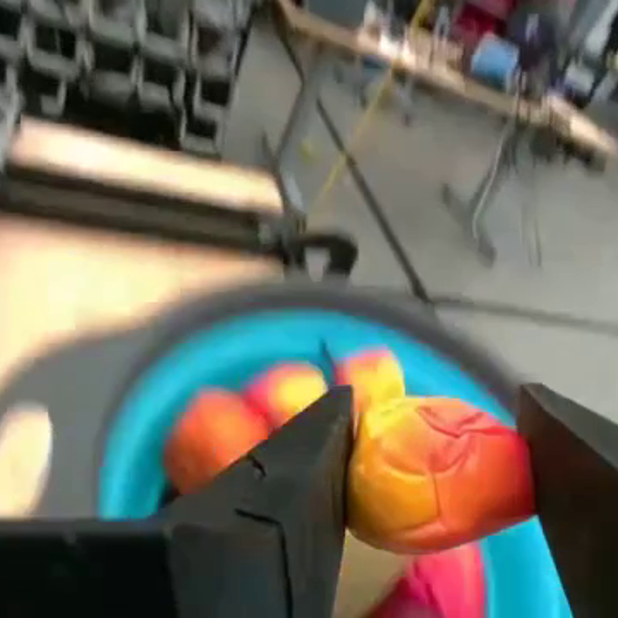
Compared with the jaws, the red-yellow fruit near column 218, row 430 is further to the left in the image.
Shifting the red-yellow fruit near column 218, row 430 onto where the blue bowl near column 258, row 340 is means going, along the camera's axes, 0.1 inches to the right, 1.1 inches up and 2.0 inches forward.
